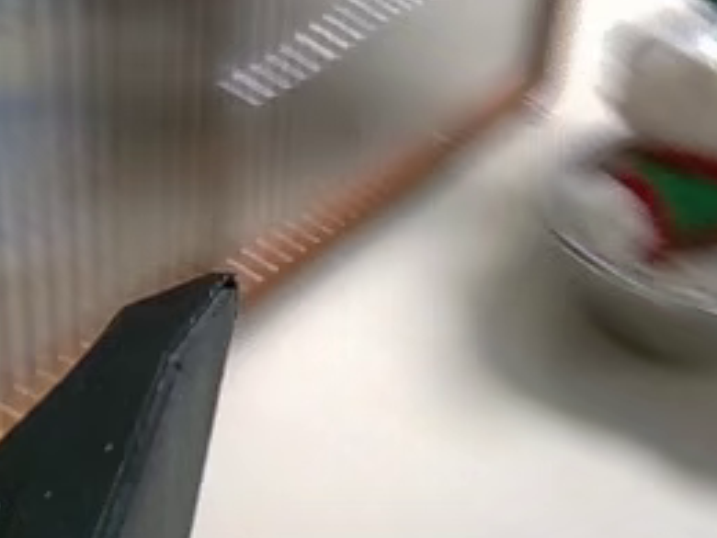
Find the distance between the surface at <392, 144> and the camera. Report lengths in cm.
Around 39.4 centimeters
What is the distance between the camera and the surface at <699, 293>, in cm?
Around 34.4 centimeters
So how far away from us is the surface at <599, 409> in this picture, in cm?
Around 32.1 centimeters
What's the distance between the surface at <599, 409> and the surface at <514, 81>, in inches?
Around 7.7 inches
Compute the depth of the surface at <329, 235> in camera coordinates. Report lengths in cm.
Around 37.7 centimeters
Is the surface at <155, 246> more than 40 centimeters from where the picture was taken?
Nope
